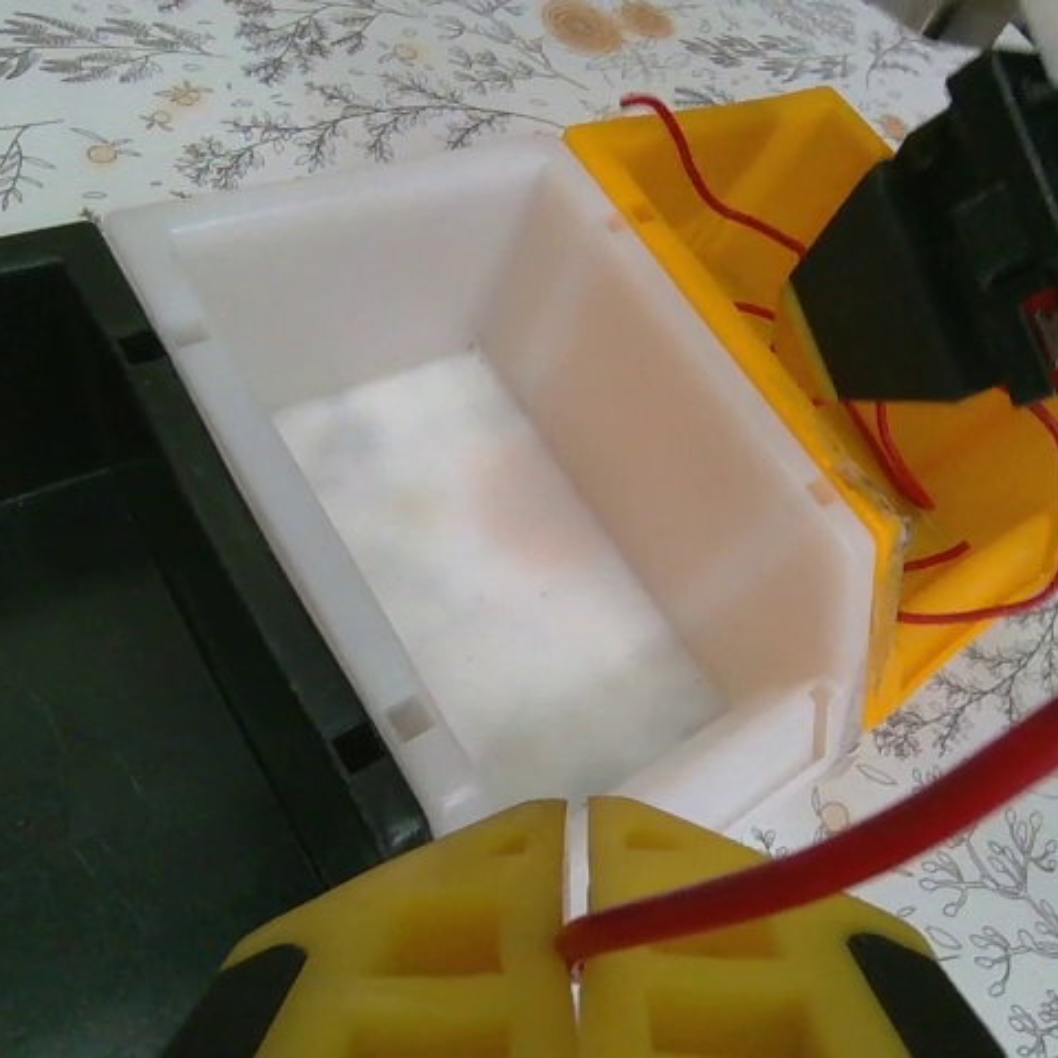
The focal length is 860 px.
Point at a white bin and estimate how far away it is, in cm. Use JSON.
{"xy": [578, 571], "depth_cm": 26.0}
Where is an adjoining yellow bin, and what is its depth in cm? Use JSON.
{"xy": [783, 159], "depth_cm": 29.0}
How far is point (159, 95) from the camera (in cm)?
30.2
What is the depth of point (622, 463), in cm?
25.2
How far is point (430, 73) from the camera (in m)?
0.353
